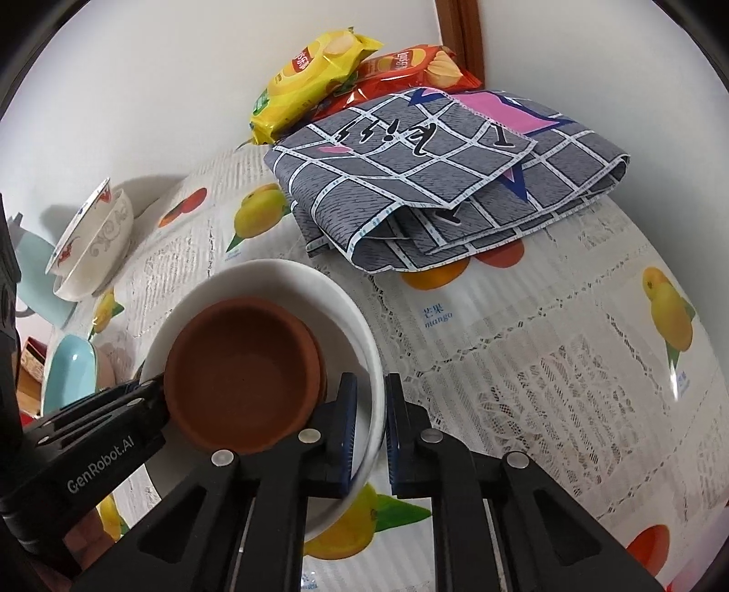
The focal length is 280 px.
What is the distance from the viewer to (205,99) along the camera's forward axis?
0.917 ft

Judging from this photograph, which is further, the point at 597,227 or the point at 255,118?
the point at 255,118

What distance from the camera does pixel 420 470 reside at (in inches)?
2.58

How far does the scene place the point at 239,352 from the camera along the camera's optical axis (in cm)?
11.8

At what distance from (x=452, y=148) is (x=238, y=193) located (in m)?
0.220

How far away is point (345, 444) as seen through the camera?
0.074 m

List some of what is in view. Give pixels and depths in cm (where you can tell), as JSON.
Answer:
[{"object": "folded grey checked cloth", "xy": [438, 182], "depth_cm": 15.6}, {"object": "red chip bag", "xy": [410, 68]}, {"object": "yellow chip bag", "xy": [310, 68]}]

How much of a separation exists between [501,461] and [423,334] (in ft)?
0.297

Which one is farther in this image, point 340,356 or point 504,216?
point 504,216

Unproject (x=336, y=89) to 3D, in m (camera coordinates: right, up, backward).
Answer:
(-0.038, 0.249, -0.242)

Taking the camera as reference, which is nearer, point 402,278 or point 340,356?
point 340,356

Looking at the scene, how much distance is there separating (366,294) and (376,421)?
0.311ft

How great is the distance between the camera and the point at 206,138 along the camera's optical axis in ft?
1.085

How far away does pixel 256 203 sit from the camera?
0.765 feet

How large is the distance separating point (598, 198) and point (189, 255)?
365 mm

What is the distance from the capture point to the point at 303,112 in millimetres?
259

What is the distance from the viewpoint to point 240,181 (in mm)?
280

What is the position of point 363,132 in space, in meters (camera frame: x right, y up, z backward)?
(-0.006, 0.145, -0.195)
